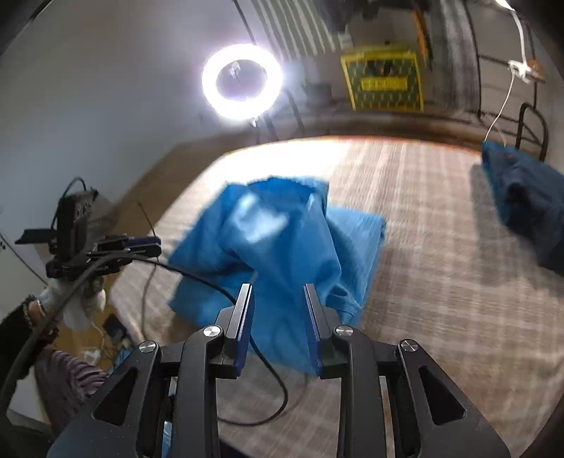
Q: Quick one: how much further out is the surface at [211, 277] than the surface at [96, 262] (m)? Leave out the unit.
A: 0.116
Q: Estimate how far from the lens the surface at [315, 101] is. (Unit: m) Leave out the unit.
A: 0.966
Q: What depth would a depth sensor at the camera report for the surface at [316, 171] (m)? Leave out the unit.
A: 0.429
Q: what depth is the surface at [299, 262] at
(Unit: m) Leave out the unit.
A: 0.192
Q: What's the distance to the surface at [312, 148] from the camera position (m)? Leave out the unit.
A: 0.510
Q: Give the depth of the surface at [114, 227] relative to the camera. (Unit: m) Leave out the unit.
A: 1.605
